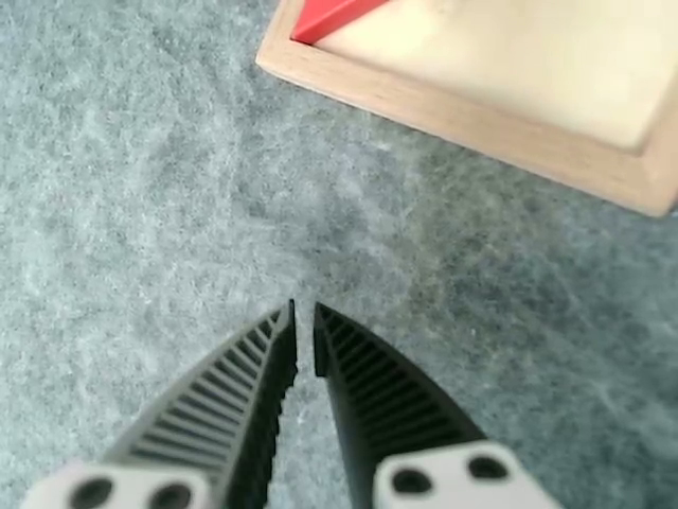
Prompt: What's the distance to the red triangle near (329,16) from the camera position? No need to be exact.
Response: Around 14 centimetres.

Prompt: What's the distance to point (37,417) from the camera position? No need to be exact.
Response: Around 20 centimetres.

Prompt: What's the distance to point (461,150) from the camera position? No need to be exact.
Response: Around 13 centimetres.

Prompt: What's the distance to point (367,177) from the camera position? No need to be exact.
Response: Around 14 centimetres.

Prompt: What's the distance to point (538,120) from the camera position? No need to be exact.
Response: Around 12 centimetres.

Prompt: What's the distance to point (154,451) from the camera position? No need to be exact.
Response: Around 8 centimetres.

